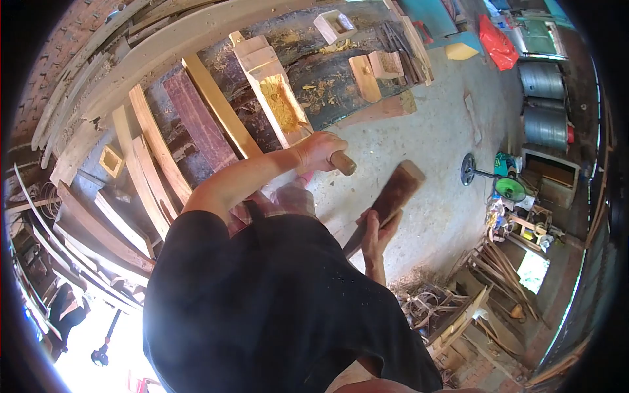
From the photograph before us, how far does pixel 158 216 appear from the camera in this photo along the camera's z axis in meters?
0.447

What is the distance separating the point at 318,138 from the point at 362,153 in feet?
3.391

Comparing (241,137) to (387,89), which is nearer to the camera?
(241,137)

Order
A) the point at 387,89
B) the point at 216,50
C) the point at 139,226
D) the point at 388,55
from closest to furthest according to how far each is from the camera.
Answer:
the point at 216,50 → the point at 139,226 → the point at 388,55 → the point at 387,89

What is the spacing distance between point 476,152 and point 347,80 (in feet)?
8.022

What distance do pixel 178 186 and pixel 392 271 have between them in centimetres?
203.0

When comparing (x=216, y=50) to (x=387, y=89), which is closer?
(x=216, y=50)

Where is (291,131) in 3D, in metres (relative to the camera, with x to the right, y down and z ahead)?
(-0.058, -0.167, 0.490)

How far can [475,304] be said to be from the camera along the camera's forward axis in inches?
50.17

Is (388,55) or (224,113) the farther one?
(388,55)

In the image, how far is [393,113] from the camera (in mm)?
744

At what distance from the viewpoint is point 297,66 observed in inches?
18.80

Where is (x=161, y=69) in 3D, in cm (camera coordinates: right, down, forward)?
(-66.0, -55.0, 53.9)

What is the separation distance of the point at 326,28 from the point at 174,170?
58.0 cm

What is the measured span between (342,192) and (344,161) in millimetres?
1022

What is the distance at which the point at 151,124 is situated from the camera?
380 millimetres

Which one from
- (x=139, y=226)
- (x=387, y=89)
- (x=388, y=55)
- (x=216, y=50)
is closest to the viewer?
(x=216, y=50)

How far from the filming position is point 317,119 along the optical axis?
544 millimetres

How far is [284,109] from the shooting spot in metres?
0.488

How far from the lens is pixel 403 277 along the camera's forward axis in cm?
198.8

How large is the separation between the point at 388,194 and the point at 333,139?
160mm

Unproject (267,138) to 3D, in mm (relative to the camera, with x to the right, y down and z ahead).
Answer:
(-127, -157, 515)

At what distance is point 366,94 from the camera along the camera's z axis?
543 millimetres
